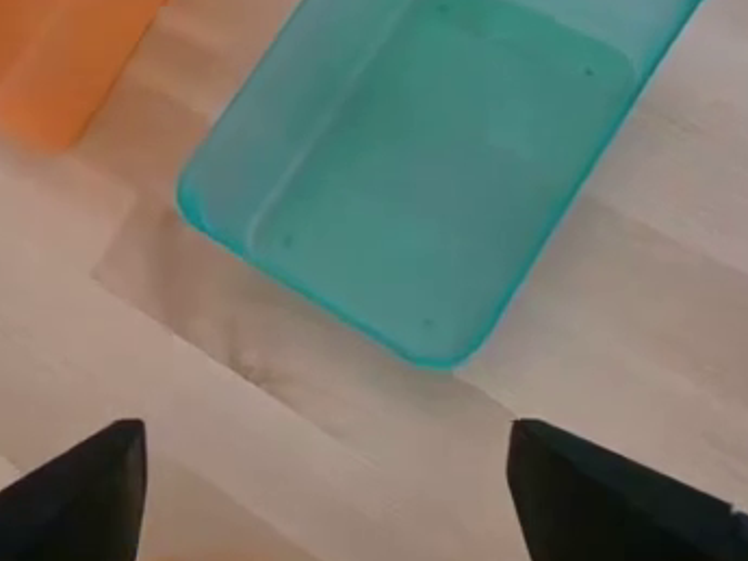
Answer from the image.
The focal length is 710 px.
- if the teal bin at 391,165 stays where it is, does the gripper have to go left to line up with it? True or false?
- False.
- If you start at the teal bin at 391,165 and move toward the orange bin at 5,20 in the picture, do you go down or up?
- Up.
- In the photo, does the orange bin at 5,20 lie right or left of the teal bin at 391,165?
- Left.
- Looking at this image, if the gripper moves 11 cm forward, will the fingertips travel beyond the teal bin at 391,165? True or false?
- False.
